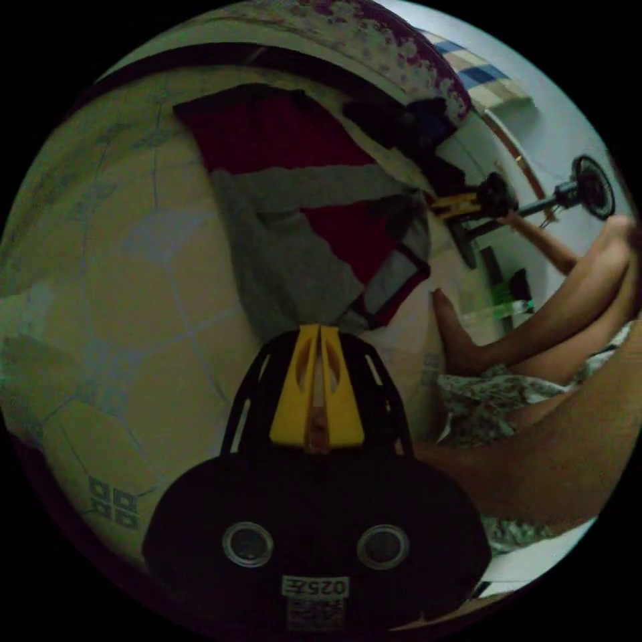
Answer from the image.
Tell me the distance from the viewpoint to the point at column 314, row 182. 309 millimeters
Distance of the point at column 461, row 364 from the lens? 413 millimeters
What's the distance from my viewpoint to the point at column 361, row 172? 400 millimeters
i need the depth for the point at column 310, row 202 298 millimeters
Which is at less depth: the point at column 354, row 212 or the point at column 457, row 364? the point at column 354, row 212
